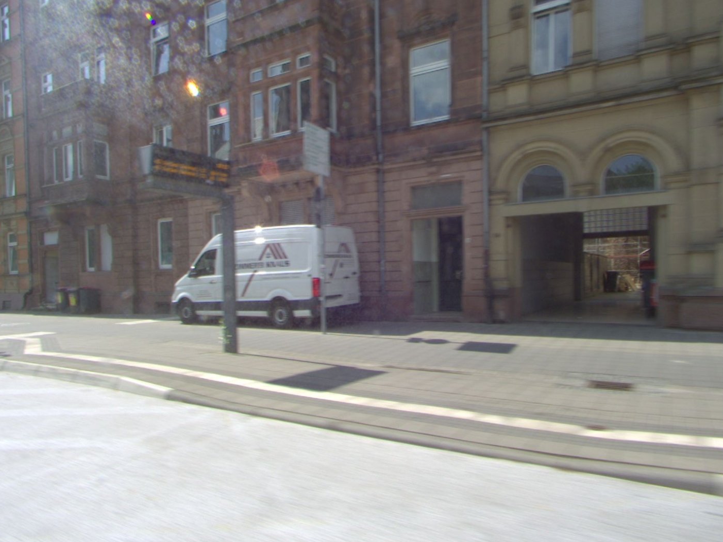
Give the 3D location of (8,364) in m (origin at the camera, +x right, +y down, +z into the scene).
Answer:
(-5.53, 1.41, 7.88)

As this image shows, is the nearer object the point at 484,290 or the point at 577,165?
the point at 577,165

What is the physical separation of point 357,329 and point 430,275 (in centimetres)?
363

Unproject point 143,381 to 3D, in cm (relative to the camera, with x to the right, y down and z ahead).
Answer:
(-271, 132, 625)

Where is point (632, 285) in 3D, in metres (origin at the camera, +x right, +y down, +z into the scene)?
(18.75, 1.00, 35.02)

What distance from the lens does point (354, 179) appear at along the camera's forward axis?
14.4 m

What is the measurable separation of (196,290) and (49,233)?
14045mm

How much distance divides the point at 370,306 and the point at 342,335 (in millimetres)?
2805

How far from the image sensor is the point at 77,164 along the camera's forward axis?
65.5 feet

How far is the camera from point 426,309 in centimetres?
1480

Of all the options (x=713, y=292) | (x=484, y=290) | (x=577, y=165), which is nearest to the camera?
(x=713, y=292)

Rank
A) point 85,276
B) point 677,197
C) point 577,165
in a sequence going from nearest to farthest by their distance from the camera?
1. point 677,197
2. point 577,165
3. point 85,276

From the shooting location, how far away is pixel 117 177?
799 inches

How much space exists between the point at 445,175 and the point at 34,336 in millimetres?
11052

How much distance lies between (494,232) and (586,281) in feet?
51.6

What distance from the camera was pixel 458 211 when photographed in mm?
13008

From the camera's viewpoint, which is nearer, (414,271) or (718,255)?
(718,255)

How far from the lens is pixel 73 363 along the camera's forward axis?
751 cm

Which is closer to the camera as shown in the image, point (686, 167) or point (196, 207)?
point (686, 167)

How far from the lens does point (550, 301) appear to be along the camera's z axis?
1753 cm

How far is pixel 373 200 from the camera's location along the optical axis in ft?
46.0

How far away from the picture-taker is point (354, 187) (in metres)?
14.4

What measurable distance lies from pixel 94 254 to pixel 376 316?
1480 centimetres
